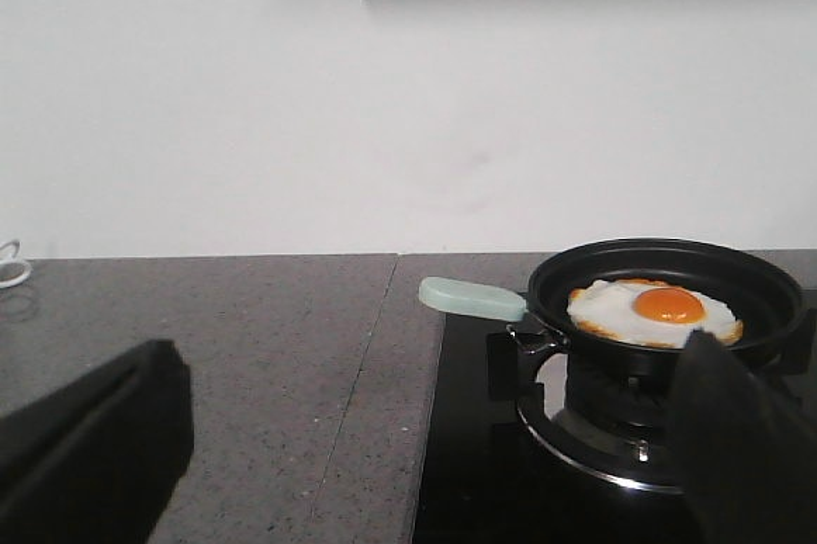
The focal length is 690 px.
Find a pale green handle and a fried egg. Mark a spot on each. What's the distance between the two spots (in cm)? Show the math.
Pale green handle: at (460, 297), depth ~ 38.8 cm
Fried egg: at (639, 311), depth ~ 44.3 cm
Gap in the image plane ~ 11.6 cm
Depth gap = 44.3 - 38.8 = 5.5 cm
Straight-line distance = sqrt(gap in the image plane**2 + depth gap**2) = sqrt(11.6**2 + 5.5**2) = 12.8 cm
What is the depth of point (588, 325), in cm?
43.8
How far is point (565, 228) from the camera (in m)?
0.723
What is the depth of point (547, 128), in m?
0.680
